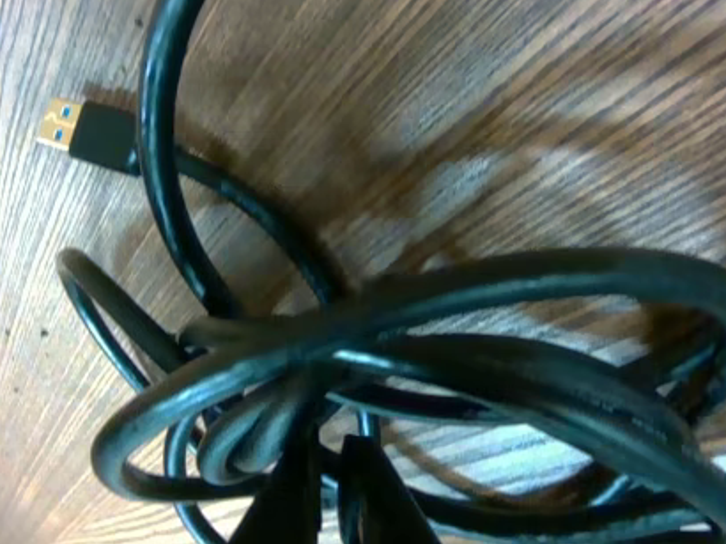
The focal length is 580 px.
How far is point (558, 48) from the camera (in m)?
0.087
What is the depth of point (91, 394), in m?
0.240
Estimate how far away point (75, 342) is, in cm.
22.4
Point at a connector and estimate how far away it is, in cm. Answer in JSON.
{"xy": [87, 130], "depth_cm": 14.2}
